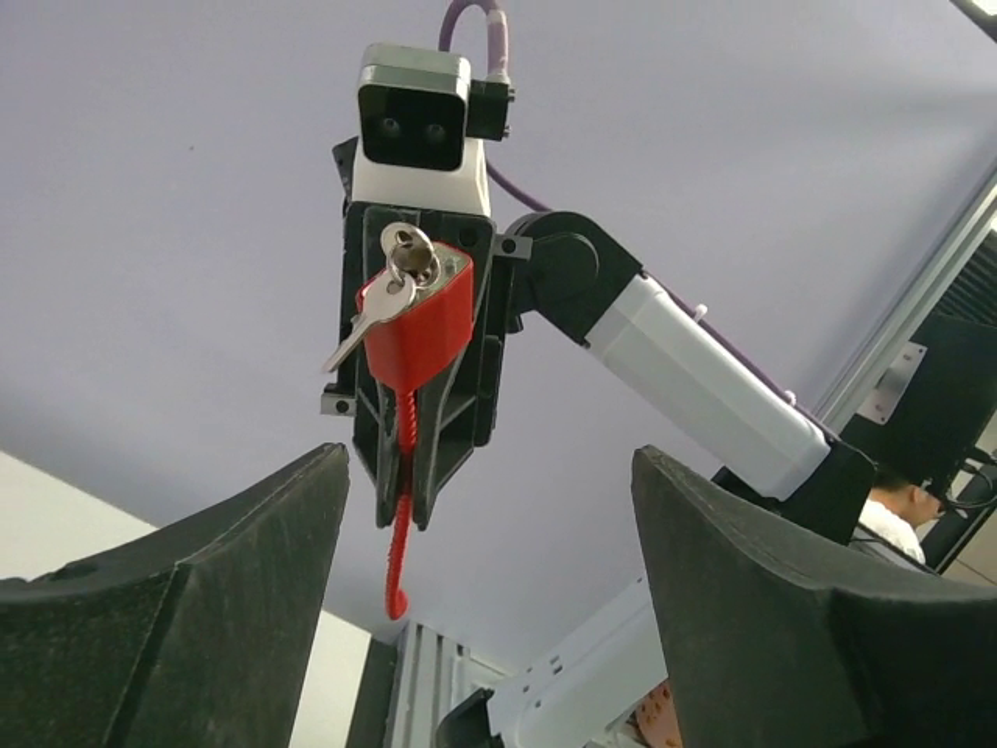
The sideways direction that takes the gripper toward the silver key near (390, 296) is left.
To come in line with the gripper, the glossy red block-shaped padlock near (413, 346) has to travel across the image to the right.
